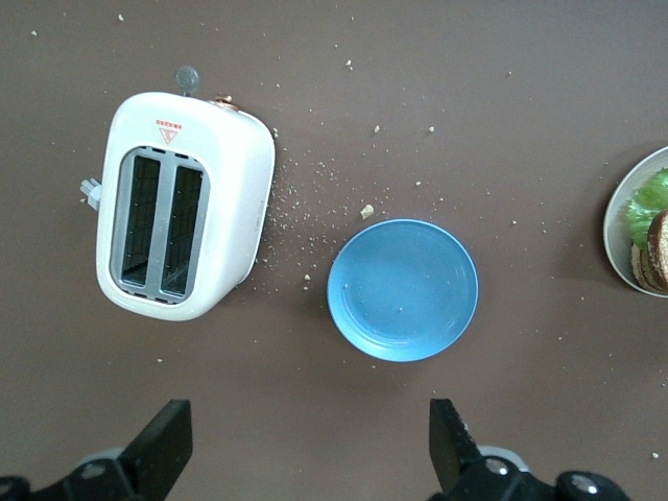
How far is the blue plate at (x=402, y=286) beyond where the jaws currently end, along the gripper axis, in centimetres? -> 38.6 cm
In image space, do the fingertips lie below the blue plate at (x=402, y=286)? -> yes
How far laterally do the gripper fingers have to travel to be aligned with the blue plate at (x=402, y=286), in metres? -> right 0.097 m
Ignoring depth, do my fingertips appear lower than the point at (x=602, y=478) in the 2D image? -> no
